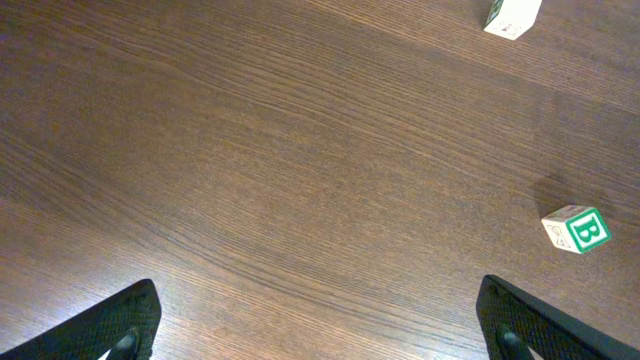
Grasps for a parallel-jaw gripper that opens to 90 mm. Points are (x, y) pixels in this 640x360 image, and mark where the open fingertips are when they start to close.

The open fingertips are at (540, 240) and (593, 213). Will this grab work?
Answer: Yes

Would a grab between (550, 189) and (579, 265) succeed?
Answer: Yes

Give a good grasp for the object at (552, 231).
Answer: [[540, 248], [591, 204]]

